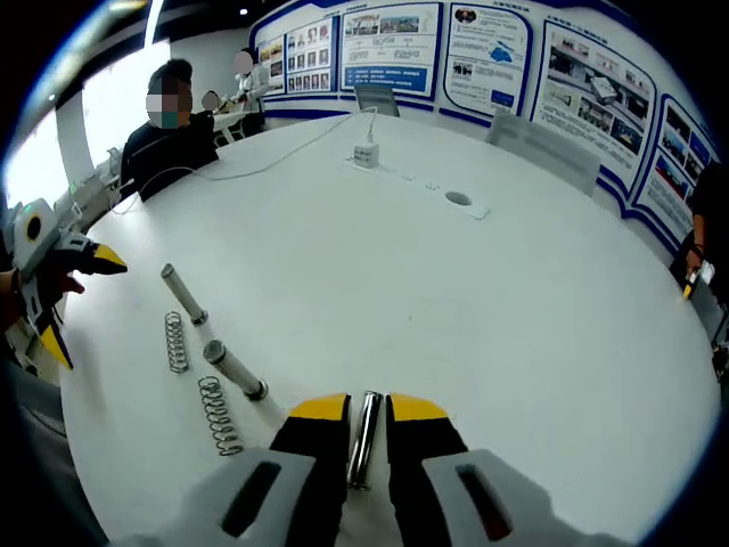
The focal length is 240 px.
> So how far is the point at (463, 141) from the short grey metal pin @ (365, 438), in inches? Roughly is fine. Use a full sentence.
The 3D distance between the point at (463, 141) and the short grey metal pin @ (365, 438) comes to 31 in.
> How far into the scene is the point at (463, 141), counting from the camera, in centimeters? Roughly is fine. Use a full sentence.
The z-distance from the camera to the point at (463, 141) is 61 cm.
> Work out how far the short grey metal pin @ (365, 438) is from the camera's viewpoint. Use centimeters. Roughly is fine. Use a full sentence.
The camera sees the short grey metal pin @ (365, 438) at a depth of 11 cm.
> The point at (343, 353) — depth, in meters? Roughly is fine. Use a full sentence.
The camera sees the point at (343, 353) at a depth of 0.15 m.
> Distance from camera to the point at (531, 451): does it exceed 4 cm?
yes
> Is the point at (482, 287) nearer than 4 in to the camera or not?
no
